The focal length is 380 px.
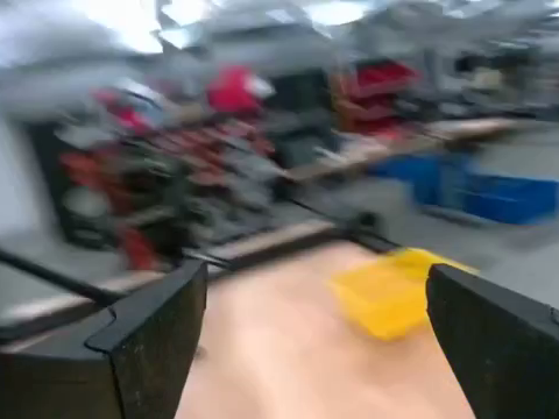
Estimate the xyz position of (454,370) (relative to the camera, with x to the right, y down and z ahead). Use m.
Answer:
(0.043, 0.039, 0.091)

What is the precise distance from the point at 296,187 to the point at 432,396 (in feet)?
9.620

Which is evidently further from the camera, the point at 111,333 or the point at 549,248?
the point at 549,248

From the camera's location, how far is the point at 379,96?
3.712 metres

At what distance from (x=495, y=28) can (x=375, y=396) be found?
5130 millimetres

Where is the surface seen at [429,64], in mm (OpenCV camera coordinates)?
(1703, -1648, 4255)

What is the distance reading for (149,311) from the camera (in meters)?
0.072

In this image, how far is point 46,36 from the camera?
12.050 ft

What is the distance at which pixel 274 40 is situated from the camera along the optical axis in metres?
4.063

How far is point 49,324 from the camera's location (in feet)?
2.206

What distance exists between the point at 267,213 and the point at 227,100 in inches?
29.68

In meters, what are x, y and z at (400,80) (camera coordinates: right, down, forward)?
(1.223, -1.304, 3.799)

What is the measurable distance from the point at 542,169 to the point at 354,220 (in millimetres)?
3804

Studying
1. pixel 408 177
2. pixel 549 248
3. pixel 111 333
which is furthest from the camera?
pixel 408 177

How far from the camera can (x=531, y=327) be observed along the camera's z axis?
6.6cm

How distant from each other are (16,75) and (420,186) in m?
4.063

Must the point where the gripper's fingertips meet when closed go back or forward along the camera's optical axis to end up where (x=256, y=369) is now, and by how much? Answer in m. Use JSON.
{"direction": "forward", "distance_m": 0.339}

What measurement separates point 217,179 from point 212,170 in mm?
64

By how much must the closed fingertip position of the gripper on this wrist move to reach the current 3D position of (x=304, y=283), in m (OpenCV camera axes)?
(0.033, 0.107, 0.529)

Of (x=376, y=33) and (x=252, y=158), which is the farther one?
(x=376, y=33)

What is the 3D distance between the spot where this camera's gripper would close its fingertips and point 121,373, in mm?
61

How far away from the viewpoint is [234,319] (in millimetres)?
570

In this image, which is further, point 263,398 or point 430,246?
point 430,246

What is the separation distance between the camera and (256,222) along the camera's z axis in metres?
2.464

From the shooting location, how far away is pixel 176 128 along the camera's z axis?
7.438ft

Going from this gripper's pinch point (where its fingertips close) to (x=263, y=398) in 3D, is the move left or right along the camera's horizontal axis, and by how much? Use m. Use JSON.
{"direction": "left", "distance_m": 0.027}

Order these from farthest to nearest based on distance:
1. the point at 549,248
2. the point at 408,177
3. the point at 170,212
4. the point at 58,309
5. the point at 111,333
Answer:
the point at 408,177, the point at 549,248, the point at 58,309, the point at 170,212, the point at 111,333
